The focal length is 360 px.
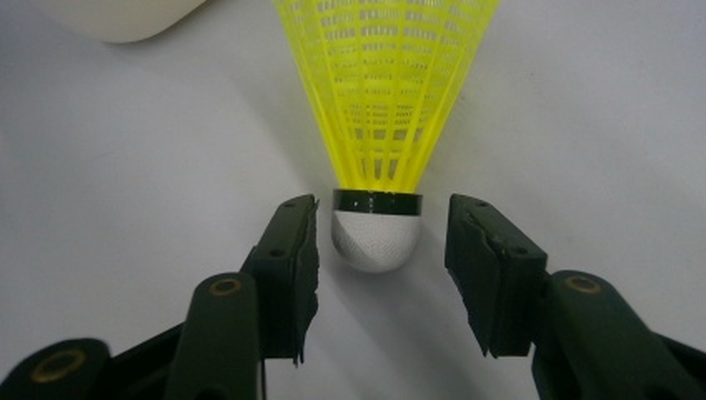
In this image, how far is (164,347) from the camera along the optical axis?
60mm

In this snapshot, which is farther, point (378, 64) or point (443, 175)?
point (443, 175)

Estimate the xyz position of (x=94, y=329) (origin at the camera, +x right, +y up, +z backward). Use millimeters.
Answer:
(-88, -44, -122)

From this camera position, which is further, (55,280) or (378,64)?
(55,280)

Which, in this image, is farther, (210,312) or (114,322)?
(114,322)

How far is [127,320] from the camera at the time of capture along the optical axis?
121mm

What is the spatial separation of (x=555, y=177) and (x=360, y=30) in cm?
8.1

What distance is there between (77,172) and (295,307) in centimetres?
12.1

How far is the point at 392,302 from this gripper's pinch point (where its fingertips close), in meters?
0.026

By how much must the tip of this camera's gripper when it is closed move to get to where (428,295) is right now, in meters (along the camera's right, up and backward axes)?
(0.015, -0.024, -0.002)

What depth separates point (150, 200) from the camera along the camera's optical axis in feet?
0.433

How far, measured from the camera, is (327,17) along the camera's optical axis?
0.086m

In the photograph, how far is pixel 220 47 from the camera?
146 millimetres

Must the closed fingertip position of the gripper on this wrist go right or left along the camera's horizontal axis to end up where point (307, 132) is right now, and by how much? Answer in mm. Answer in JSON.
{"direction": "left", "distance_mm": 25}

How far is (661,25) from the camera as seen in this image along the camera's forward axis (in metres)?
0.131

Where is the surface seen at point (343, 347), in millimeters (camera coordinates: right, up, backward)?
(-3, -46, -113)

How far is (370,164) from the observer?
0.315 feet

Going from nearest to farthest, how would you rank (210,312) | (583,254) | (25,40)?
(210,312) → (583,254) → (25,40)

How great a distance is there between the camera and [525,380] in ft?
0.347

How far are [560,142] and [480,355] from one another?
0.248 ft

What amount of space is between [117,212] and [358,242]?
94 mm

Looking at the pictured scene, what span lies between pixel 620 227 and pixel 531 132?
0.041 metres

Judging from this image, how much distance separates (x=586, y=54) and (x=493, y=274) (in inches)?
4.20

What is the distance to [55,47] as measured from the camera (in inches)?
6.07

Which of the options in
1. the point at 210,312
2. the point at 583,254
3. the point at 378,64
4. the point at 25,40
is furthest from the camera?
the point at 25,40

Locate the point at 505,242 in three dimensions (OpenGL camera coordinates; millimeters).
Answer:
(30, -8, -72)

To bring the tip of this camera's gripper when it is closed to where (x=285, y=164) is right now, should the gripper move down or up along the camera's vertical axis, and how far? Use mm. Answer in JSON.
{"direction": "up", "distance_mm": 19}
